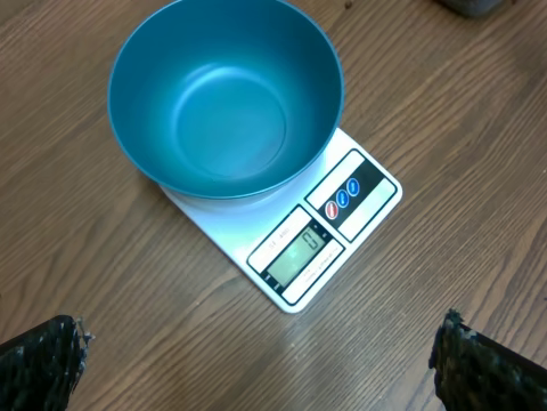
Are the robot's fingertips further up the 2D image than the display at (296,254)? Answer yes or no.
No.

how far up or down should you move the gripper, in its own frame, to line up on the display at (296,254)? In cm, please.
10.0 down

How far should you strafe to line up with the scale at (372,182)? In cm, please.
9.8 to the right

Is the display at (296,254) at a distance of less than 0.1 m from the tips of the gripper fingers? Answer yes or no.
No.

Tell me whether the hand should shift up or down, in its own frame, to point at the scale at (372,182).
down

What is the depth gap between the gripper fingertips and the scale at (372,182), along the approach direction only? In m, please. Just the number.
0.233

